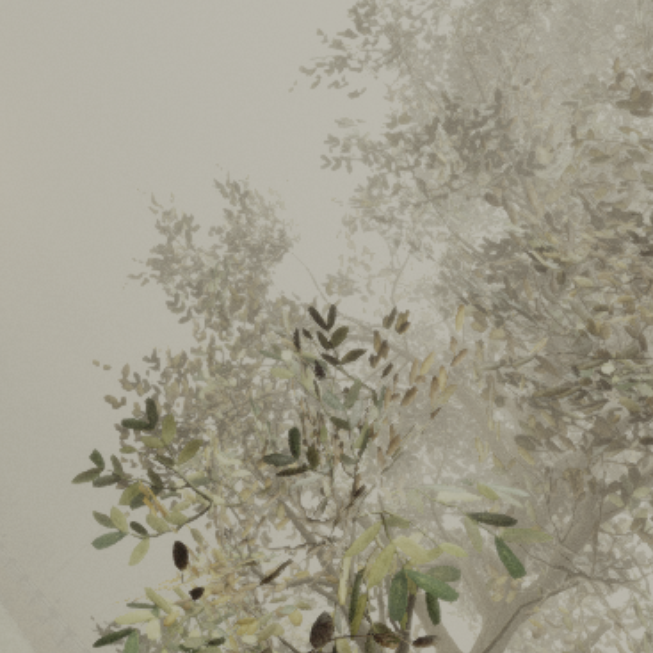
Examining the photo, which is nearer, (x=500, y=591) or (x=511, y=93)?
(x=500, y=591)

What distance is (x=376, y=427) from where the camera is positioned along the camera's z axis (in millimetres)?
3235

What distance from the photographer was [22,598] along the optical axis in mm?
31389

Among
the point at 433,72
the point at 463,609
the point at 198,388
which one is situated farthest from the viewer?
the point at 463,609

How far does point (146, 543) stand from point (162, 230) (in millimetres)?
6054

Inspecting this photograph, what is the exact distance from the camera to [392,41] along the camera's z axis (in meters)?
6.28

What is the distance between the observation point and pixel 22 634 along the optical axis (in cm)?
2849

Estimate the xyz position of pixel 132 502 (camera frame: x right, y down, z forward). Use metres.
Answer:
(-1.17, 1.03, 3.58)

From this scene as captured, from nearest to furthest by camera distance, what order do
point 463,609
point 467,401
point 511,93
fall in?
point 511,93 < point 467,401 < point 463,609

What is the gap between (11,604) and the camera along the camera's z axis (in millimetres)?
29940

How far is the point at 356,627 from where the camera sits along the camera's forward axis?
2470mm

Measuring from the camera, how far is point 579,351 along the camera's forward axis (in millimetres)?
3229

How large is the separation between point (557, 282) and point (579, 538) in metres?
3.66

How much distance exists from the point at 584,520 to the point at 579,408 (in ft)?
10.5

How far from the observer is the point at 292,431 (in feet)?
9.36

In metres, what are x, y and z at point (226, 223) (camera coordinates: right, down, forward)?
(-2.06, -2.21, 11.54)

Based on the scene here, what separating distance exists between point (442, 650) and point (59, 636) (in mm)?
34004

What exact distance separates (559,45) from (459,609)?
38.9 feet

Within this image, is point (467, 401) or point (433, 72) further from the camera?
point (433, 72)

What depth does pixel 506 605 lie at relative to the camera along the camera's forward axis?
7.10 m

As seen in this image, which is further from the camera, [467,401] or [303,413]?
[467,401]
